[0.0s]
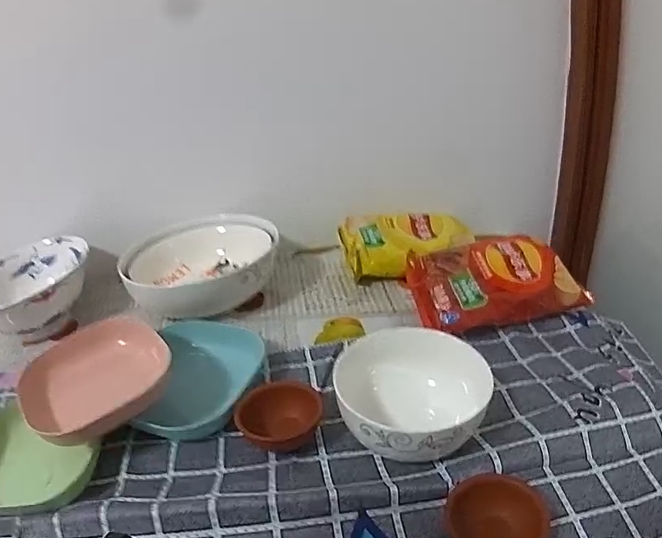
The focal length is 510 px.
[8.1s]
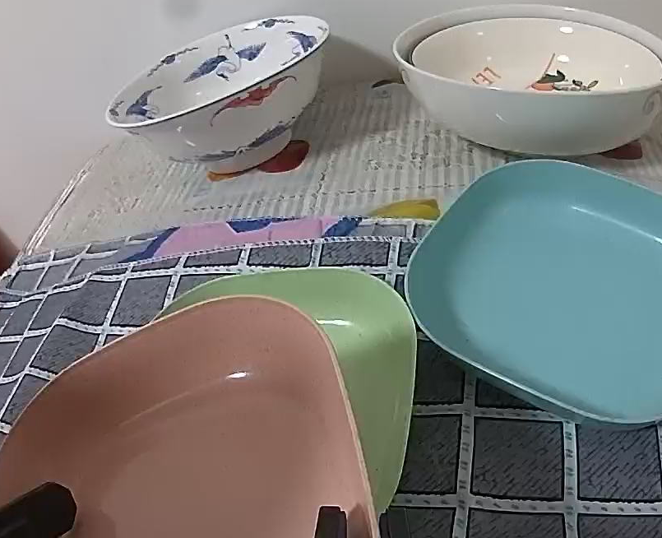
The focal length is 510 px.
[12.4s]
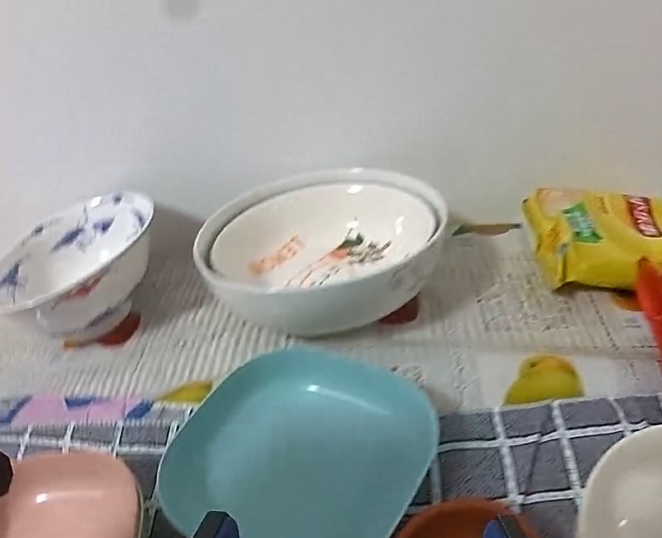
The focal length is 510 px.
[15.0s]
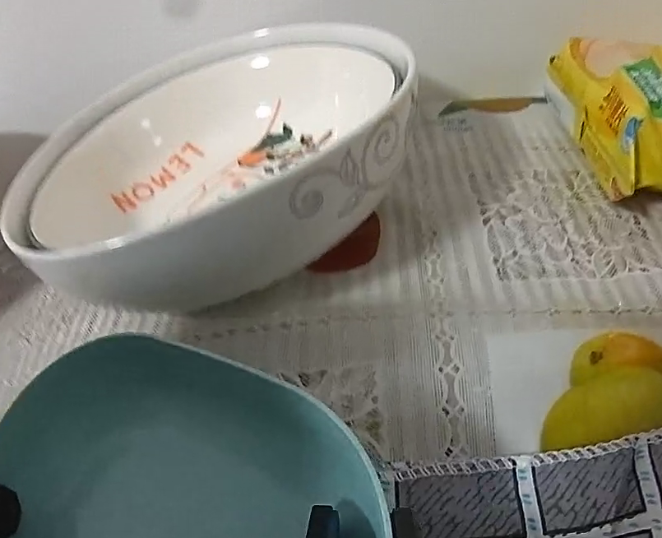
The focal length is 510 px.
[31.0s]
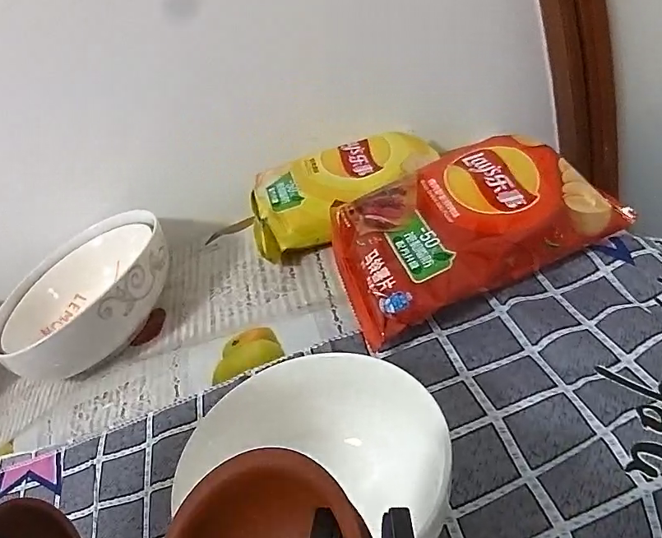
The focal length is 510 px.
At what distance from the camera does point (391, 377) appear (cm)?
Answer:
22.1
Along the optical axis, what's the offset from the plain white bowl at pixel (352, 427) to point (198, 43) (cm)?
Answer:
21.3
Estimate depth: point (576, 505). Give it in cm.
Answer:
18.0
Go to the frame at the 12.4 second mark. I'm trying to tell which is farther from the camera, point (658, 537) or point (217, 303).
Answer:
point (217, 303)
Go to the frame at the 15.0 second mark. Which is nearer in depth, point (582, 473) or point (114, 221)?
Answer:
point (582, 473)
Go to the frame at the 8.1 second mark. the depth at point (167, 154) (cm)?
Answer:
35.4
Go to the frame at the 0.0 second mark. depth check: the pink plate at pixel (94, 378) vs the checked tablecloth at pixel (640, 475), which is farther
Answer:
pink plate
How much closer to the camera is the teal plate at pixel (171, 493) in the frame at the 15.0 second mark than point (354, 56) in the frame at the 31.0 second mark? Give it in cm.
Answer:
34.7
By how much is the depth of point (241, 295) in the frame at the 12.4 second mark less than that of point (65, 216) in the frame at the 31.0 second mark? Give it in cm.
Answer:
16.8
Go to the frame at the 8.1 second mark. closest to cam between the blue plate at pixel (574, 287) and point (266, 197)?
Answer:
blue plate at pixel (574, 287)
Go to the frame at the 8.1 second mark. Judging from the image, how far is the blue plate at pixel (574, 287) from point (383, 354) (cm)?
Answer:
10.4
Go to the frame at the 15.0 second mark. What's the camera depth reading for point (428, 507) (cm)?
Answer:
13.2
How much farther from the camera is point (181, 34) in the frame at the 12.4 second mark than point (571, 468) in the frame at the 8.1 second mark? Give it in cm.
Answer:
25.4
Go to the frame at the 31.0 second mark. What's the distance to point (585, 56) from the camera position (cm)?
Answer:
46.1
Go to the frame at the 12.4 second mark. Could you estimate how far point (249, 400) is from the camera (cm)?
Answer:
31.4
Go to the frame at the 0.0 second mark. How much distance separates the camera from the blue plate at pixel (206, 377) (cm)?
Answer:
47.3
